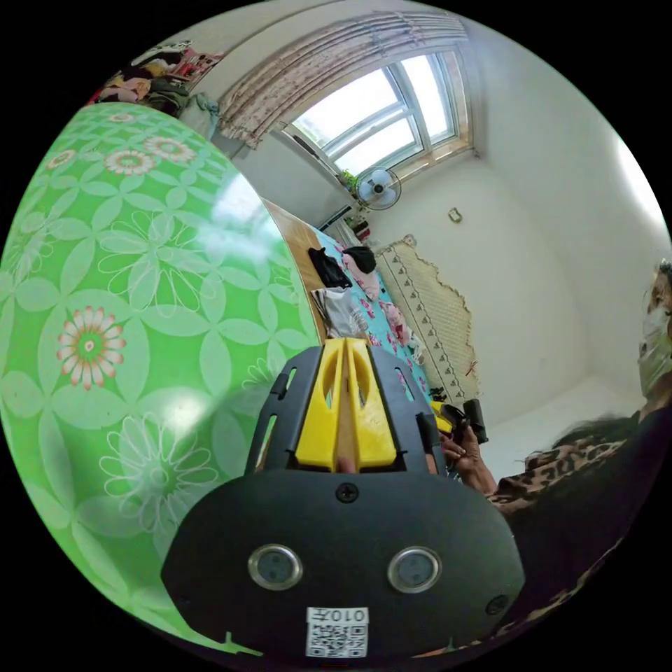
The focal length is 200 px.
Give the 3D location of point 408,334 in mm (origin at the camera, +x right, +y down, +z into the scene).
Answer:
(768, -96, 2116)

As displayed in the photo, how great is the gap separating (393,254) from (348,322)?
1.89 meters

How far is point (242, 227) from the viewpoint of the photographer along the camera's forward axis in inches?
14.94

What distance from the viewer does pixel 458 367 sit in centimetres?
213.8

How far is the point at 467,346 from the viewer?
2.09 metres

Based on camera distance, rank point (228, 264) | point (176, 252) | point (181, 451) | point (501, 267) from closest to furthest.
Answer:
point (181, 451) → point (176, 252) → point (228, 264) → point (501, 267)

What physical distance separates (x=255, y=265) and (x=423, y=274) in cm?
246.6

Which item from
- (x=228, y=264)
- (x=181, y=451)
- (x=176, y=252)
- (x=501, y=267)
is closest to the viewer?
(x=181, y=451)

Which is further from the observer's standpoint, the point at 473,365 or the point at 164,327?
the point at 473,365

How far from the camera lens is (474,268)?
6.595ft

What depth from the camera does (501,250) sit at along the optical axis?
5.815 feet

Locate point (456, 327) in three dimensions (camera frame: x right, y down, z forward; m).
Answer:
(1.425, -0.190, 2.149)

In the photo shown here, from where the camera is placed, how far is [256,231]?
0.42m

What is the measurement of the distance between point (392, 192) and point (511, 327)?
2.08 metres

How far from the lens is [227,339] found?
26.2 cm

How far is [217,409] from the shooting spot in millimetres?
212

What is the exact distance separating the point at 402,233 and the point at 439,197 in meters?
0.80

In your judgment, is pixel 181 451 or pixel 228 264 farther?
pixel 228 264

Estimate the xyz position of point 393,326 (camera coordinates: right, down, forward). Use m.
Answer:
(0.550, -0.175, 1.976)

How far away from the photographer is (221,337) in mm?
255

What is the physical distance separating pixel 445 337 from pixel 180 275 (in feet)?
8.23

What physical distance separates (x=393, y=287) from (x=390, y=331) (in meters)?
0.89
